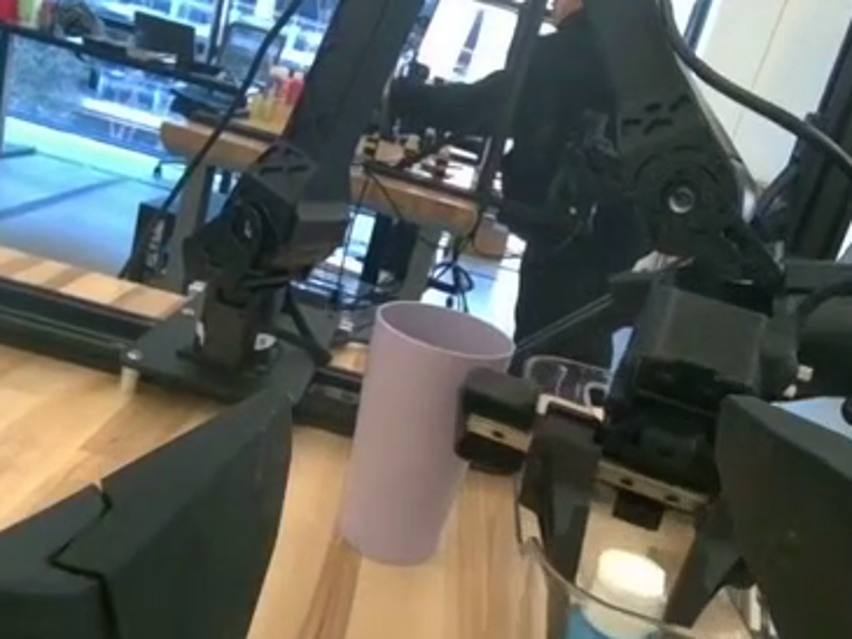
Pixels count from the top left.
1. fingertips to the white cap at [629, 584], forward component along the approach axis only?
Approx. 12.1 cm.
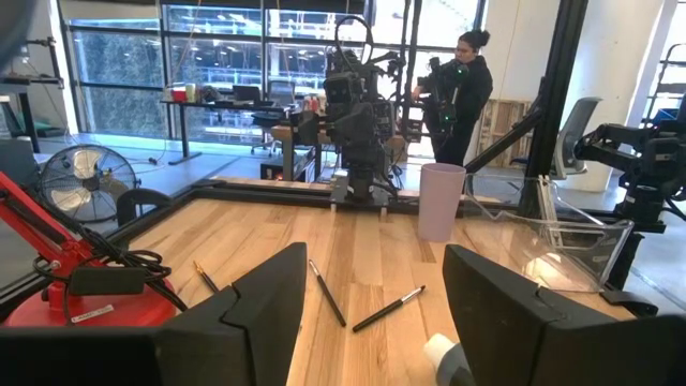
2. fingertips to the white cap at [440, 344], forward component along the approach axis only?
Approx. 15.6 cm.
